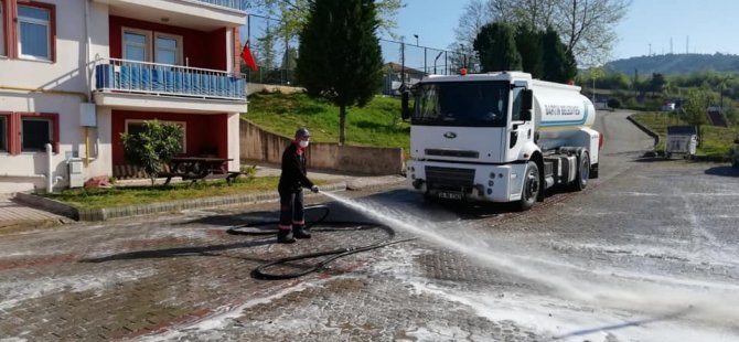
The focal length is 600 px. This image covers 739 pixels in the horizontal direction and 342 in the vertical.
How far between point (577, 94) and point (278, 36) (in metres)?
25.7

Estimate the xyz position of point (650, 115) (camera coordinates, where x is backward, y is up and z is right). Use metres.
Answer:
(-57.25, 5.28, 26.63)

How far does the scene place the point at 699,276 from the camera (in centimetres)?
730

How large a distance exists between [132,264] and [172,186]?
8.43 meters

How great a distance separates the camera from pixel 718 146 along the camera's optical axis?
32.0m

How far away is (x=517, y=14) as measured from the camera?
50562 millimetres

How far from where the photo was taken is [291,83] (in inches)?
1532

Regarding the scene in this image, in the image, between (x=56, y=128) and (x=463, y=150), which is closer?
(x=463, y=150)

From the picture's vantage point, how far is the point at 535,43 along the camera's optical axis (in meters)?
39.8

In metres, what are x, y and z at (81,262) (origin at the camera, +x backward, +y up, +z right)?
(-8.20, -1.24, -3.92)

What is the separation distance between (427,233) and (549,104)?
6299mm

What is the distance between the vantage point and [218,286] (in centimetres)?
689

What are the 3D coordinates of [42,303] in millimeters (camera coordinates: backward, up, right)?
(-6215, -1369, -3367)

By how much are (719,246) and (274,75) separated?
3217 cm

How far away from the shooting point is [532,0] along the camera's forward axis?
5006 centimetres

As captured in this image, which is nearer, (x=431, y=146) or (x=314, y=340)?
(x=314, y=340)

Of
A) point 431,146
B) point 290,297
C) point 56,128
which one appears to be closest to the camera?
point 290,297

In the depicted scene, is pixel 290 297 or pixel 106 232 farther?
pixel 106 232

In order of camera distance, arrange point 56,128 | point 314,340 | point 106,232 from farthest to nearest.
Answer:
point 56,128 → point 106,232 → point 314,340

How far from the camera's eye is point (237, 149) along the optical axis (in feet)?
70.9

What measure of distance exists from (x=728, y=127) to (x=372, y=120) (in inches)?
1333

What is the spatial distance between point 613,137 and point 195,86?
2945 centimetres

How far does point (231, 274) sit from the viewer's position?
24.5ft
